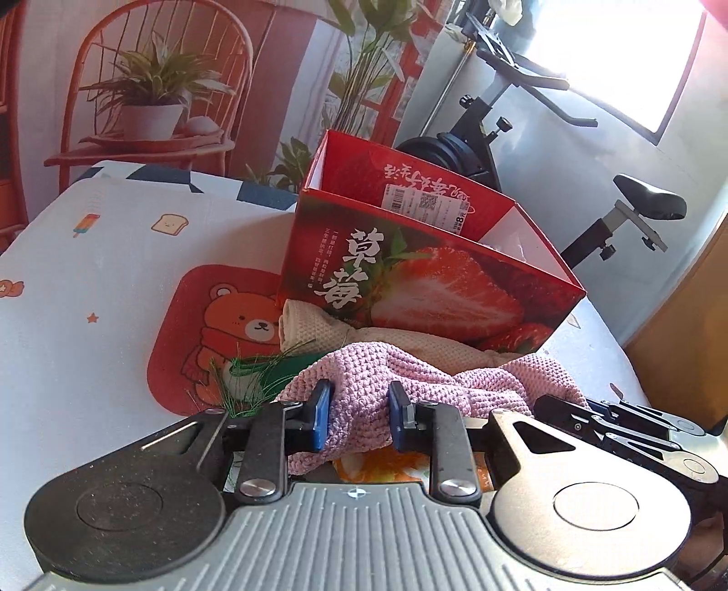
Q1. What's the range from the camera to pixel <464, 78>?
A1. 122.3 centimeters

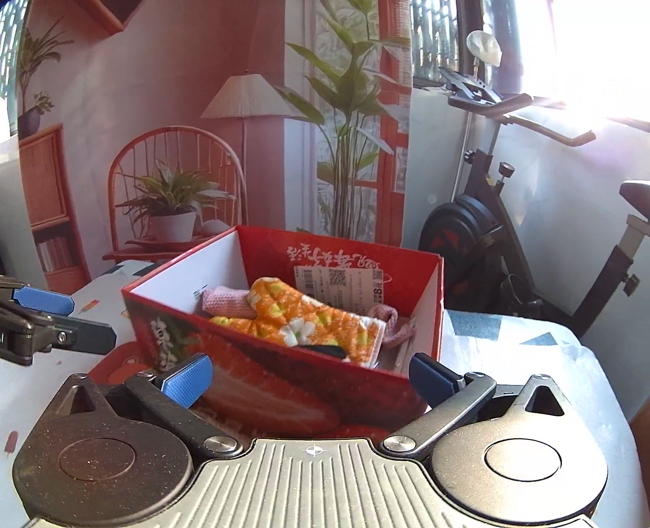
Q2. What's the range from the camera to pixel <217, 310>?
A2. 36.7 centimeters

